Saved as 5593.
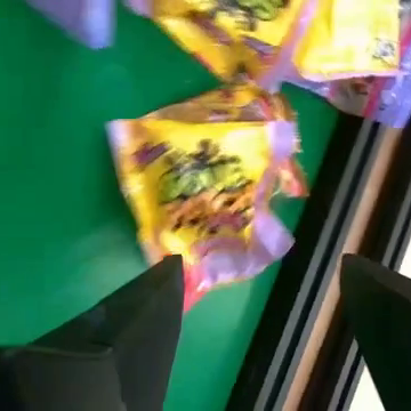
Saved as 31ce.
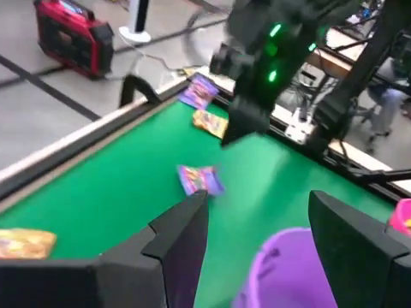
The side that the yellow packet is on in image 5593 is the right.
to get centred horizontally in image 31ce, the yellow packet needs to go right.
